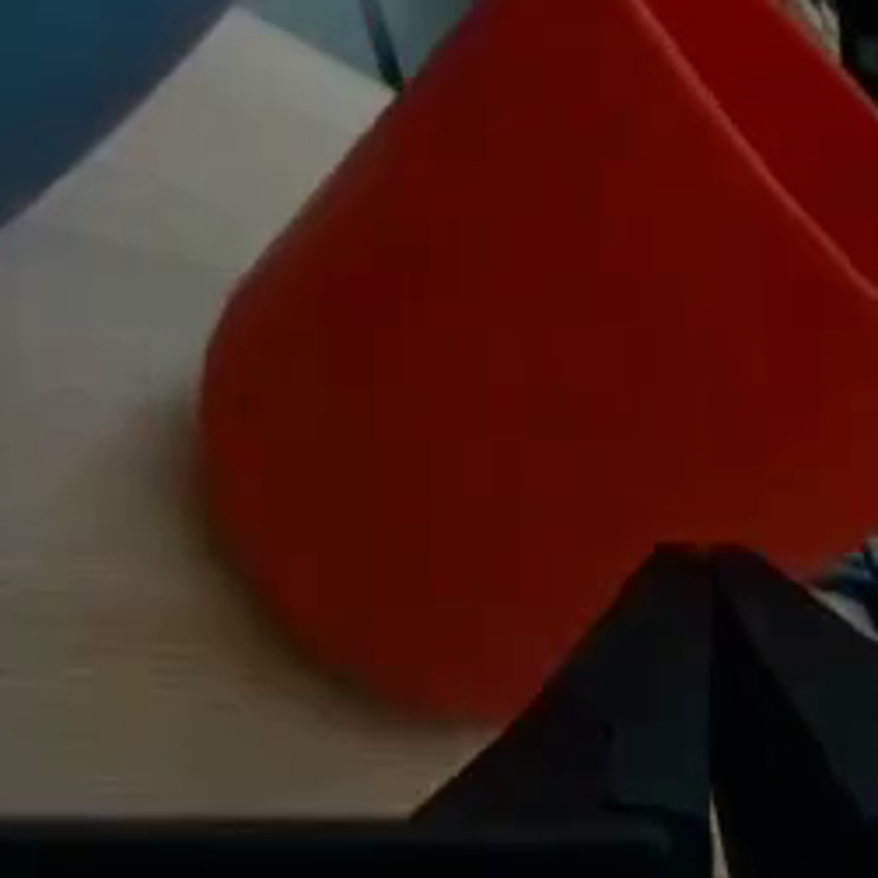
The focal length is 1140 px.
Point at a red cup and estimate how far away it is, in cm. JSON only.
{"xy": [624, 323], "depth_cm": 12.4}
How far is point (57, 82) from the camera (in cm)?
11.9
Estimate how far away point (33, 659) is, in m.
0.13
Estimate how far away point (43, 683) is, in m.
0.12
